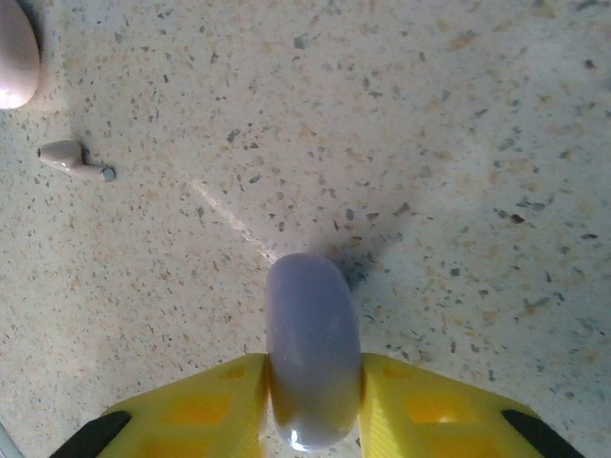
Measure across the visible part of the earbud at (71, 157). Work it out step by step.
Real size ≈ 3.1 cm
Edges: (42, 145), (114, 174)
Apparent size = sqrt((114 - 42)^2 + (174 - 145)^2) = 78 px
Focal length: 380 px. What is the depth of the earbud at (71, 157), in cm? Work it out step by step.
Distance from the camera = focal length * real size / apparent size = 380 * 3.1 / 78 = 15.1 cm
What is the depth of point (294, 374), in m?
0.08
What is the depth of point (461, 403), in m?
0.07
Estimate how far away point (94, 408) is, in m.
0.21
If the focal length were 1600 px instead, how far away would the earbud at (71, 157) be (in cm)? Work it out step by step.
Distance from the camera = focal length * real size / apparent size = 1600 * 3.1 / 78 = 63.6 cm
